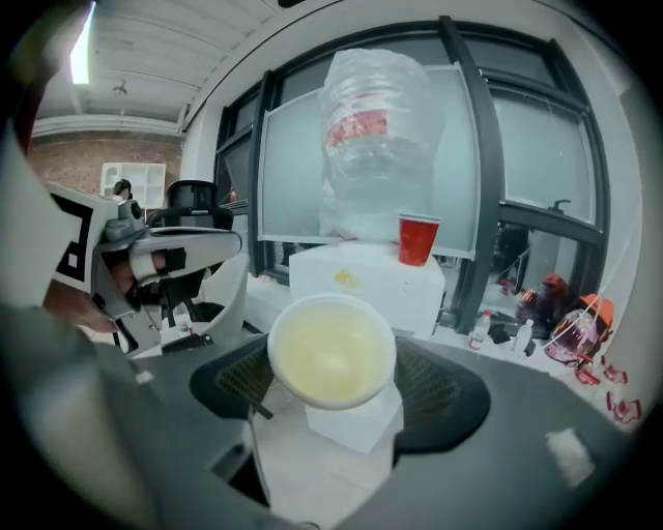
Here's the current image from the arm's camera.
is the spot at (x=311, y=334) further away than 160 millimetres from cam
No
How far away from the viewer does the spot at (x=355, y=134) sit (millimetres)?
The depth is 240 millimetres.
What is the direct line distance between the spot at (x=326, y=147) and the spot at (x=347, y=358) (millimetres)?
About 380 millimetres.
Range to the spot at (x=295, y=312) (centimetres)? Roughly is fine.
9 centimetres.
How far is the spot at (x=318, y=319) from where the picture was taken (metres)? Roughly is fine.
It's roughly 0.09 metres from the lens.
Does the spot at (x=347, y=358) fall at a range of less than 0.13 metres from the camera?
Yes
